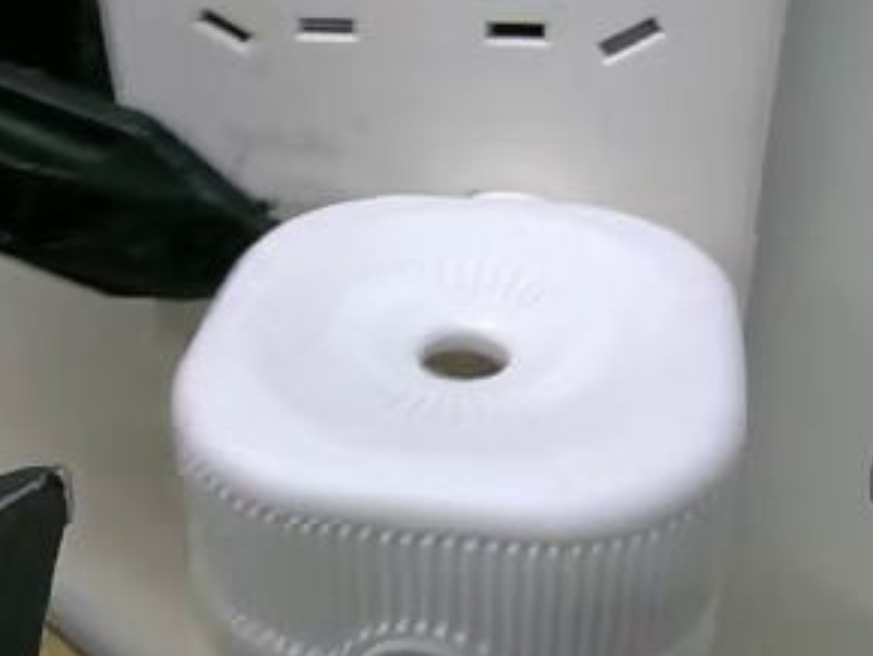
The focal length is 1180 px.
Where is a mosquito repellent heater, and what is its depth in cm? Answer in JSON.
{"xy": [459, 485], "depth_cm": 10.2}
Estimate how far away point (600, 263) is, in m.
0.13
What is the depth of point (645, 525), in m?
0.10
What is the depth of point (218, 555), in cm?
11.2
